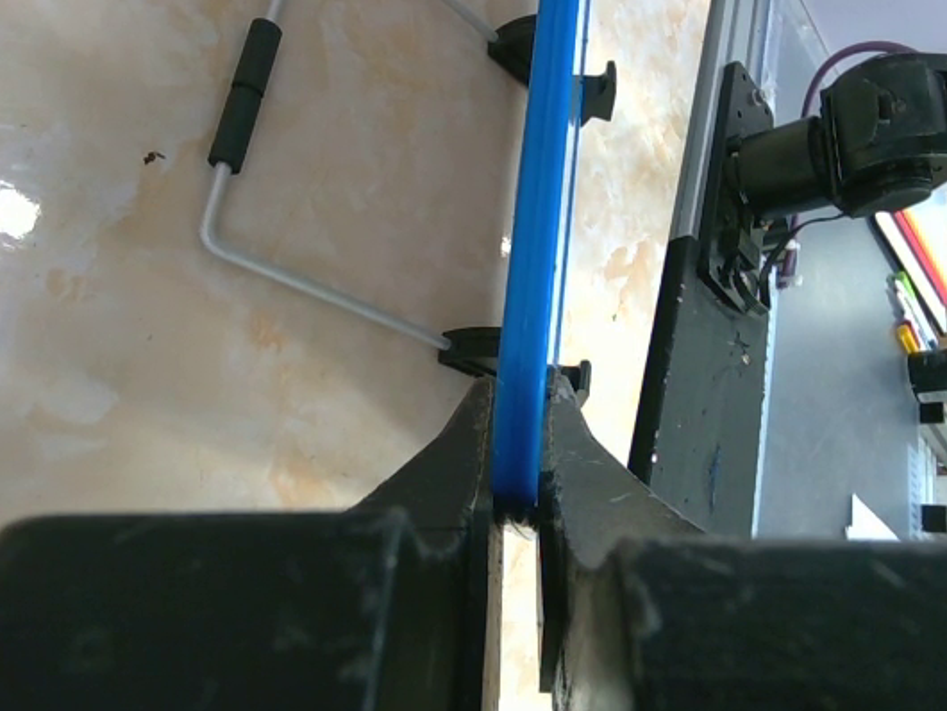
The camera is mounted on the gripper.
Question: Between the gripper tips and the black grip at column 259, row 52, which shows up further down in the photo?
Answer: The gripper tips.

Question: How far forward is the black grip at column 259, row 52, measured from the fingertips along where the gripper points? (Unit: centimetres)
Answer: ~12.0 cm.

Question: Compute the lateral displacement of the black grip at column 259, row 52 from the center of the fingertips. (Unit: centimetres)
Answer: Left 8.2 cm.

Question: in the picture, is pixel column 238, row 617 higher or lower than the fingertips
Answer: Lower.

